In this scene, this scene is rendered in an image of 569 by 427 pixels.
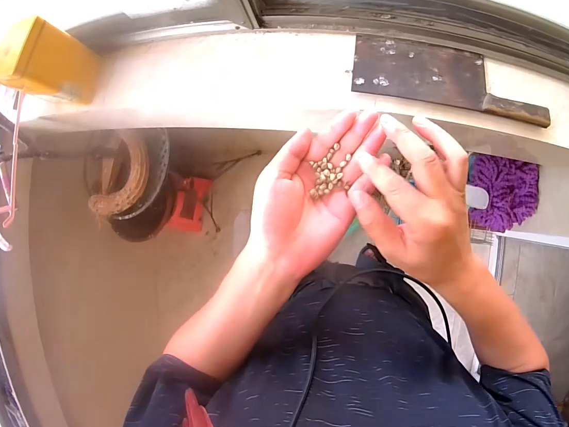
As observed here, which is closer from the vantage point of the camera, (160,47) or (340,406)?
(340,406)

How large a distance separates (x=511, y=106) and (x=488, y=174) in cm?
51.4

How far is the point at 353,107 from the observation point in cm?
40.2

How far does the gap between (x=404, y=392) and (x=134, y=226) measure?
1.195 m

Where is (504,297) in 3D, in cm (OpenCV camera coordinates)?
(23.1, 9.2, 26.7)

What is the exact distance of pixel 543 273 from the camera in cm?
133.0

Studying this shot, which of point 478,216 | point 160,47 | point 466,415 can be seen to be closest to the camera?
point 466,415

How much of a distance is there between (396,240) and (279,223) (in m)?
0.102

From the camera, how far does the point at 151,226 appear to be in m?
1.230

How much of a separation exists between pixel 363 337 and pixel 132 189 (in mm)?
720

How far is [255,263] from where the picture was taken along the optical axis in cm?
28.6

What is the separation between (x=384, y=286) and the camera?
1.496ft

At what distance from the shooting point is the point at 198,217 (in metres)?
1.529

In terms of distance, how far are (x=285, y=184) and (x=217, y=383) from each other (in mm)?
230

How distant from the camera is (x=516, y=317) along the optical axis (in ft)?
0.870

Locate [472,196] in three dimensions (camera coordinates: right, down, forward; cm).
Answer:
(54.7, -5.2, 80.7)

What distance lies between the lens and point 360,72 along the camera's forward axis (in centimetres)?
38.4

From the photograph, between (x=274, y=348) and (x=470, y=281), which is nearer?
(x=470, y=281)

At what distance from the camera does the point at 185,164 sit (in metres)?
1.431

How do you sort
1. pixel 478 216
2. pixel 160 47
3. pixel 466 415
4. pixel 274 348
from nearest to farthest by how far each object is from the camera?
pixel 466 415 < pixel 274 348 < pixel 160 47 < pixel 478 216

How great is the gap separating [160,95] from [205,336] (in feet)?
1.380

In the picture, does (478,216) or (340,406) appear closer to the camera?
(340,406)

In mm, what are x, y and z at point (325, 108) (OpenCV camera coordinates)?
(54, -148, 425)
